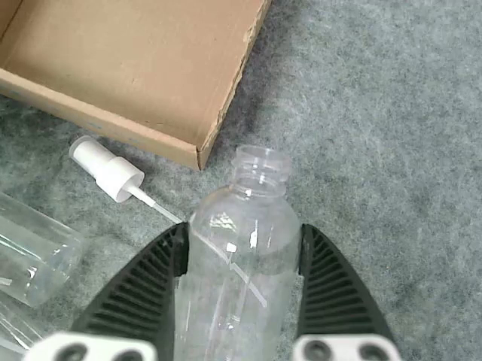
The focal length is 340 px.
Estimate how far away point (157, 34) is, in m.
0.23
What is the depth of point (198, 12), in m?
0.23
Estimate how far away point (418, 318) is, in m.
0.21
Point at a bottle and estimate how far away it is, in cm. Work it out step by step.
Pixel: (41, 250)
Endpoints: (6, 293), (45, 215)
Apparent span = sqrt((45 - 6)^2 + (293 - 215)^2) = 87 px
Physical span ≈ 4.8 cm
Depth = focal length * physical span / apparent span = 340 * 4.8 / 87 = 18.8 cm
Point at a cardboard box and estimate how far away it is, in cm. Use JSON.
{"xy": [144, 73], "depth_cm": 22.1}
